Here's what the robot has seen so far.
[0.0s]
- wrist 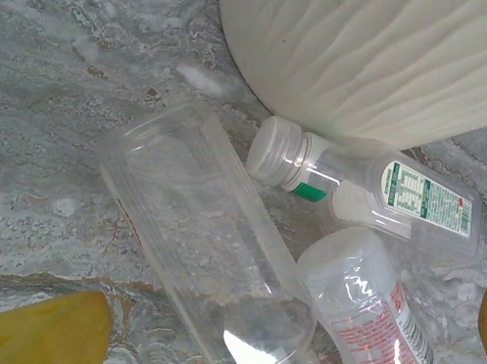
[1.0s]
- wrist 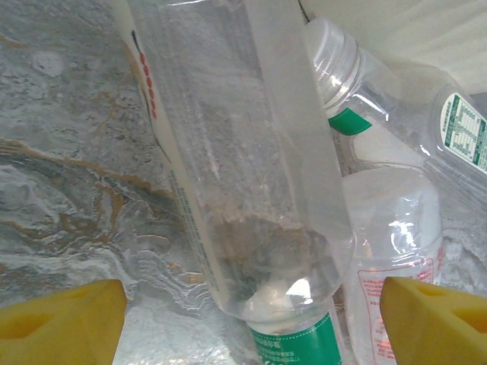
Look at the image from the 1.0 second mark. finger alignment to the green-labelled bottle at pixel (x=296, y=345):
right: 18 mm, down: 38 mm
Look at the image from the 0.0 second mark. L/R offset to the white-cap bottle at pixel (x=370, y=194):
right: 47 mm
